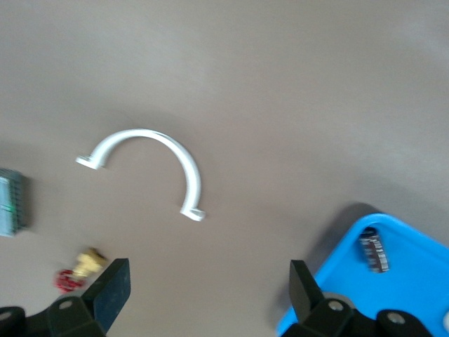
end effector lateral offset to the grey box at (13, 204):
Left 32.4 centimeters.
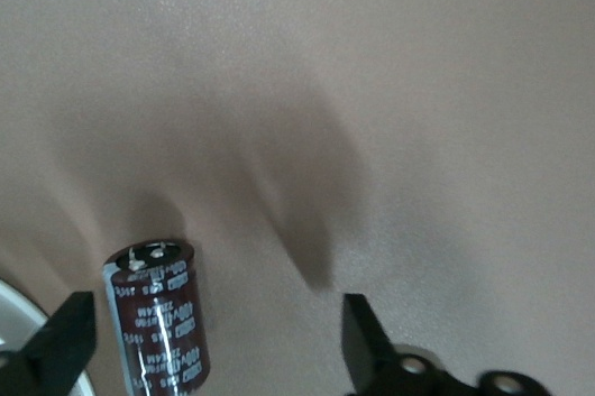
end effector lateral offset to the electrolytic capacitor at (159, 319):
Left 1.7 centimeters.
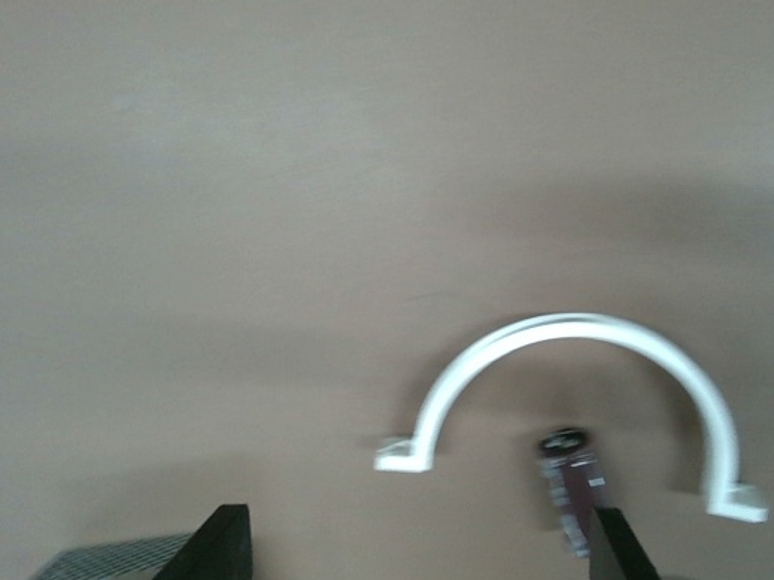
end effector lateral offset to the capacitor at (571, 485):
Right 6.9 centimeters.
